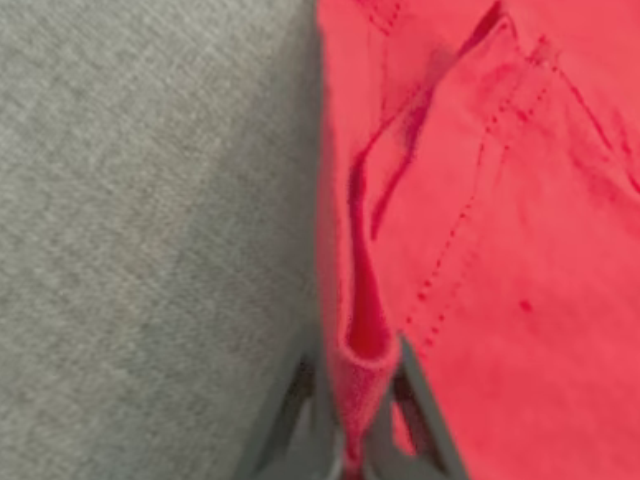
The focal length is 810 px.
1. Compare the depth of point (624, 25) and point (238, 317); which is closer to the camera?
point (238, 317)
2. From the camera's point of view, is point (12, 121) more than 8.7 cm away? Write 1 for yes and 0 for no.
1
3. Estimate the camera's range to point (94, 304). (in centimetres) Just the number.
10.8
4. Taking depth into account, what's the distance between point (94, 304) and point (238, 317) in centimetres? Just the number.
2.1
5. Could you tell me how far apart point (624, 25) and point (91, 73) really are in centimetres? Just the number.
15.2
6. What's the camera's distance to point (192, 89) in centimetres? Just the number.
12.9
